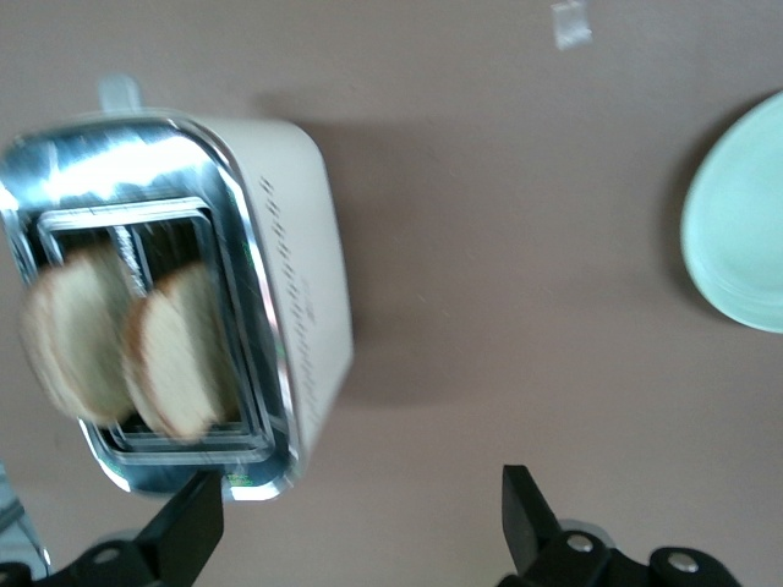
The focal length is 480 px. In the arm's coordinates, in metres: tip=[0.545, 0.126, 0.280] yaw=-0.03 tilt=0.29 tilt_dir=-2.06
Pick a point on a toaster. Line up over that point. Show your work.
Toaster: at (178, 188)
Where the gripper would land: (425, 258)
Error right in the image ≈ -0.115 m
Error up in the image ≈ 0.087 m
Image right, in the arm's axes = (cos(yaw), sin(yaw)) = (cos(-0.03), sin(-0.03)) = (1.000, -0.030)
Image up, in the arm's axes = (-sin(yaw), cos(yaw)) = (0.030, 1.000)
Move = error right × image right + error up × image up = -0.115 × (1.000, -0.030) + 0.087 × (0.030, 1.000) = (-0.112, 0.090) m
Target = tip + move = (0.545, 0.126) + (-0.112, 0.090) = (0.433, 0.216) m
Distance to move = √((-0.112)² + 0.090²) = 0.144 m
Lined up already (within 0.02 m)? 0.144 ≥ 0.02, so no
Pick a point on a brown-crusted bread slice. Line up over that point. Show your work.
Brown-crusted bread slice: at (77, 302)
Where the gripper would land: (425, 258)
Error right in the image ≈ -0.179 m
Error up in the image ≈ 0.027 m (as if seen from straight overhead; perspective puts the point's pixel below the landing spot)
Image right, in the arm's axes = (cos(yaw), sin(yaw)) = (cos(-0.03), sin(-0.03)) = (1.000, -0.030)
Image up, in the arm's axes = (-sin(yaw), cos(yaw)) = (0.030, 1.000)
Move = error right × image right + error up × image up = -0.179 × (1.000, -0.030) + 0.027 × (0.030, 1.000) = (-0.178, 0.032) m
Target = tip + move = (0.545, 0.126) + (-0.178, 0.032) = (0.367, 0.158) m
Distance to move = √((-0.178)² + 0.032²) = 0.181 m
Lined up already (within 0.02 m)? 0.181 ≥ 0.02, so no
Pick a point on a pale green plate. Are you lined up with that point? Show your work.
Pale green plate: at (732, 214)
Where the gripper would land: (425, 258)
Error right in the image ≈ 0.250 m
Error up in the image ≈ 0.043 m
Image right, in the arm's axes = (cos(yaw), sin(yaw)) = (cos(-0.03), sin(-0.03)) = (1.000, -0.030)
Image up, in the arm's axes = (-sin(yaw), cos(yaw)) = (0.030, 1.000)
Move = error right × image right + error up × image up = 0.250 × (1.000, -0.030) + 0.043 × (0.030, 1.000) = (0.251, 0.035) m
Target = tip + move = (0.545, 0.126) + (0.251, 0.035) = (0.796, 0.161) m
Distance to move = √(0.251² + 0.035²) = 0.253 m
Lined up (within 0.02 m)? 0.253 ≥ 0.02, so no
